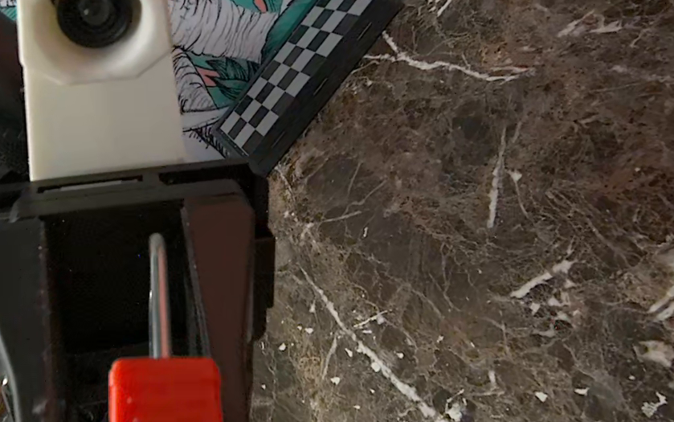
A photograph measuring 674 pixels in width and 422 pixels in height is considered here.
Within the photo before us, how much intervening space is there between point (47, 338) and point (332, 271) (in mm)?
407

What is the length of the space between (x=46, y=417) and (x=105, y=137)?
0.07 meters

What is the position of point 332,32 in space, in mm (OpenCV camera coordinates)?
(-10, -195, 651)

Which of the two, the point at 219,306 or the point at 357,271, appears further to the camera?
the point at 357,271

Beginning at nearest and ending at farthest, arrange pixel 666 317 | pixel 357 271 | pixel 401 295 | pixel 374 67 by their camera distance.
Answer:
pixel 666 317 → pixel 401 295 → pixel 357 271 → pixel 374 67

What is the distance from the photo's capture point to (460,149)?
0.50m

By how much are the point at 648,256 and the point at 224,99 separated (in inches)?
20.70

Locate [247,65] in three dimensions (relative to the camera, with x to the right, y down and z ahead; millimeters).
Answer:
(-125, -188, 744)

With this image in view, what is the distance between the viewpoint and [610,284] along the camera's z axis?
37.9cm

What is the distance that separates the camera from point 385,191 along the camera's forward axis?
0.53m

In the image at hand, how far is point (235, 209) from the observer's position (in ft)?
0.50

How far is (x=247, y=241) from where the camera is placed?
0.14m

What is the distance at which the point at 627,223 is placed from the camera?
391 millimetres

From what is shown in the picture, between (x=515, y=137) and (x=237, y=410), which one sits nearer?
(x=237, y=410)

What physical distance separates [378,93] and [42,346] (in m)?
0.53

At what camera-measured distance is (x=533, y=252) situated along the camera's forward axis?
0.41m

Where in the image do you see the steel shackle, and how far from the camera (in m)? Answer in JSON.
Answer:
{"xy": [159, 297], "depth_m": 0.133}

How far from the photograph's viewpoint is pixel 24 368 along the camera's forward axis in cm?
10.6
